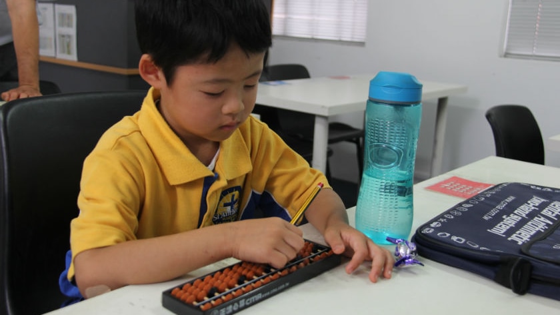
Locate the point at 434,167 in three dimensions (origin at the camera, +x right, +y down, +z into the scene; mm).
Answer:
(842, 55, 2920)

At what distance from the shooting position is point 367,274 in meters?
0.73

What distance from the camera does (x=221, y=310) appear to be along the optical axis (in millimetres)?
574

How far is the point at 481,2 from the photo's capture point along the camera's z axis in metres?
2.93

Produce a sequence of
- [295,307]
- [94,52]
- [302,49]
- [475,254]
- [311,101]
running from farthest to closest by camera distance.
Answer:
[302,49] > [94,52] > [311,101] > [475,254] > [295,307]

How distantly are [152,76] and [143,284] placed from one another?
323 mm

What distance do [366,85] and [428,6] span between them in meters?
0.80

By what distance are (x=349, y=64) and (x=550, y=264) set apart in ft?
9.62

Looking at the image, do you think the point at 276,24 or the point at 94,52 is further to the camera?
the point at 276,24

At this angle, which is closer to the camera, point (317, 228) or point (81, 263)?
point (81, 263)

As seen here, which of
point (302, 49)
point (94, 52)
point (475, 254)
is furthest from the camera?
point (302, 49)

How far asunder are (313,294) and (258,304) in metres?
0.07

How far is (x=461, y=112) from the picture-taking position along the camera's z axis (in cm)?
314

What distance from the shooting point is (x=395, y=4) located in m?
3.24

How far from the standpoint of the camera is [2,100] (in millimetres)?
1446

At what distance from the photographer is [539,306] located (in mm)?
660

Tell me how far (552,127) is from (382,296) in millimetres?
2547

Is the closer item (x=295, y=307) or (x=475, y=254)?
(x=295, y=307)

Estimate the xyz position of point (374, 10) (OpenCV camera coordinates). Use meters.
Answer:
(0.59, -0.92, 3.34)

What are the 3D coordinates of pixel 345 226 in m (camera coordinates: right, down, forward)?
(0.10, 0.11, 0.83)

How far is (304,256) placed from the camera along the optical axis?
73cm

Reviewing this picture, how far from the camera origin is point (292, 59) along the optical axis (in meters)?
3.78

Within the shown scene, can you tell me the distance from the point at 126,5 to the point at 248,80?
2.23m
